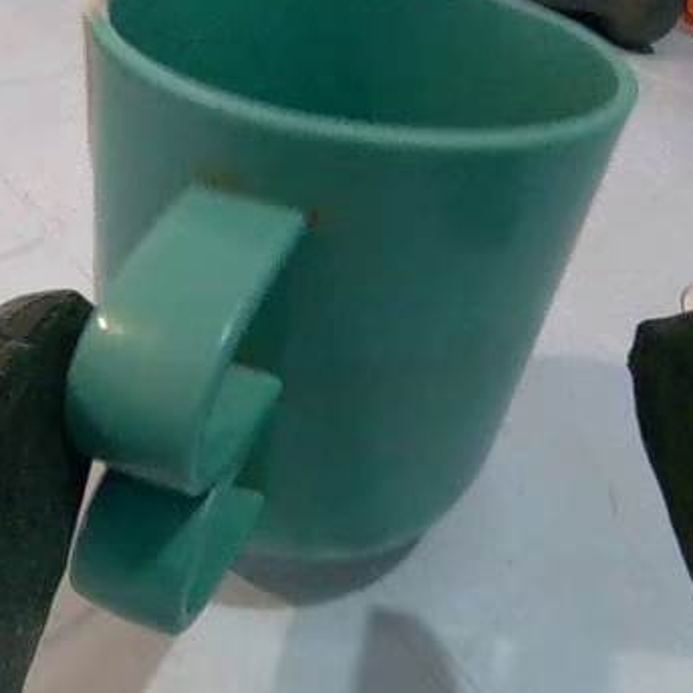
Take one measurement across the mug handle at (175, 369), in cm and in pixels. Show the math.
Real size ≈ 4.9 cm
Endpoints: (135, 620), (204, 188)
Apparent size = √((204 - 135)² + (620 - 188)²) = 437 px
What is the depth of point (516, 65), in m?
0.15
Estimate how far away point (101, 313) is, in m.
0.08
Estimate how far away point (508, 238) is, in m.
0.10
